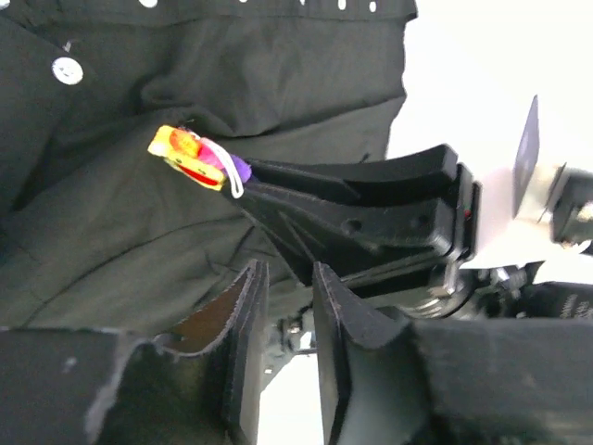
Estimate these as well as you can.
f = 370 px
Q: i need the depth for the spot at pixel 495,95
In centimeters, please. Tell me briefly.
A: The spot at pixel 495,95 is at a depth of 56.5 cm.
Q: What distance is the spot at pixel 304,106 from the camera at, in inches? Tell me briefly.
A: From the lens, the spot at pixel 304,106 is about 14.4 in away.
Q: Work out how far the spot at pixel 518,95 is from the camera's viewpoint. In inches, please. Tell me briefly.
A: Seen from the camera, the spot at pixel 518,95 lies at a depth of 21.6 in.
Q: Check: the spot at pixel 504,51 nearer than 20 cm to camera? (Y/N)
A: N
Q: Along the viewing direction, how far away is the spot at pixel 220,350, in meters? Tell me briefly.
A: The distance between the lens and the spot at pixel 220,350 is 0.065 m.
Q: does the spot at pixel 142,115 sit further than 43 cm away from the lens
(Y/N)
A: N
